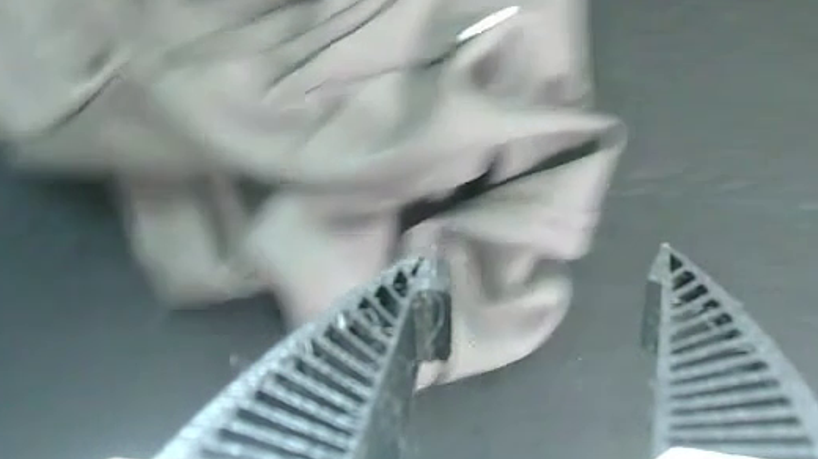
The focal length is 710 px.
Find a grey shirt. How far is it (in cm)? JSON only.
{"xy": [342, 112], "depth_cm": 25.3}
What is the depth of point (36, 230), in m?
0.270
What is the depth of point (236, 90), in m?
0.253
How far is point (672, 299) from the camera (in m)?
0.116
